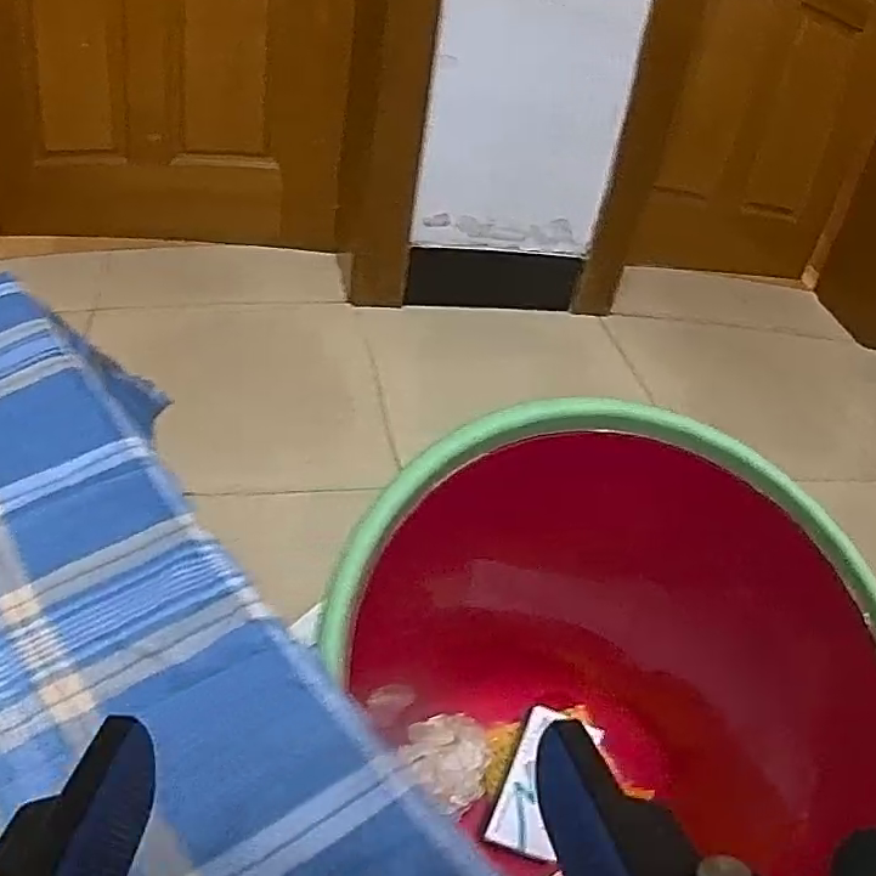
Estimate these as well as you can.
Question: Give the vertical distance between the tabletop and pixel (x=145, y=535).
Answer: It's 0 millimetres up.

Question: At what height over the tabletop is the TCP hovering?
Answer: I'd estimate 62 millimetres.

